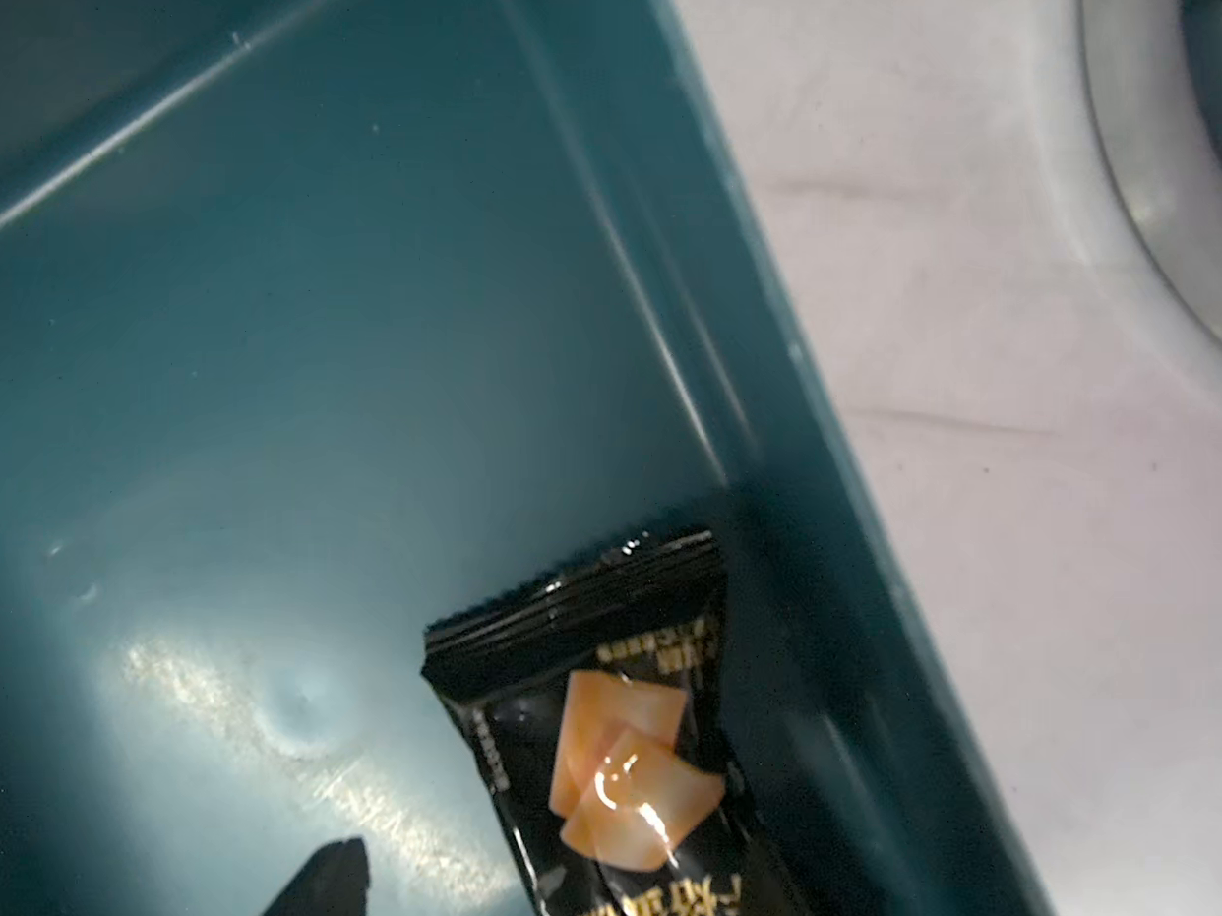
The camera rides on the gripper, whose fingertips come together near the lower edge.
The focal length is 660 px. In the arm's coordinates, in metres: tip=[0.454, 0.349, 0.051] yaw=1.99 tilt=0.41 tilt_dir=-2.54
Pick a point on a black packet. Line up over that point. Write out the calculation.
Black packet: pixel (614, 778)
Spot straight below the gripper: (570, 836)
Offset right in the picture ≈ 0.006 m
Offset up in the picture ≈ 0.009 m
Picture right, in the arm's axes = (cos(yaw), sin(yaw)) = (cos(1.99), sin(1.99)) = (-0.407, 0.913)
Picture up, in the arm's axes = (-sin(yaw), cos(yaw)) = (-0.913, -0.407)
Move = offset right × picture right + offset up × picture up = 0.006 × (-0.407, 0.913) + 0.009 × (-0.913, -0.407) = (-0.011, 0.002) m
New position = tip + move = (0.454, 0.349) + (-0.011, 0.002) = (0.443, 0.351) m
Length of the move = √((-0.011)² + 0.002²) = 0.011 m
Lined up already (within 0.02 m)? 0.011 < 0.02, so yes
